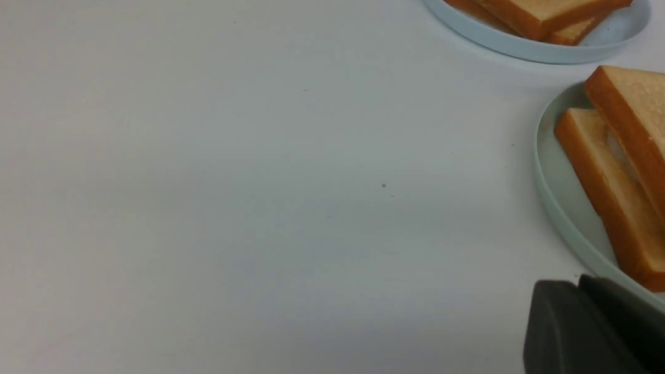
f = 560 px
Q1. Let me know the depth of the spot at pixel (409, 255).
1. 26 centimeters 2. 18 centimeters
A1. 1.

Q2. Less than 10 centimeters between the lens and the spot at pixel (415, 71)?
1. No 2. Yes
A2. 1.

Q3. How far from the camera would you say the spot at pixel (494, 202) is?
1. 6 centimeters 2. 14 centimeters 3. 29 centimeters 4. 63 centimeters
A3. 3.

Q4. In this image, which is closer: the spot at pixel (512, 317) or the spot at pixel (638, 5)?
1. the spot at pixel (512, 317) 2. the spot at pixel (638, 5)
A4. 1.

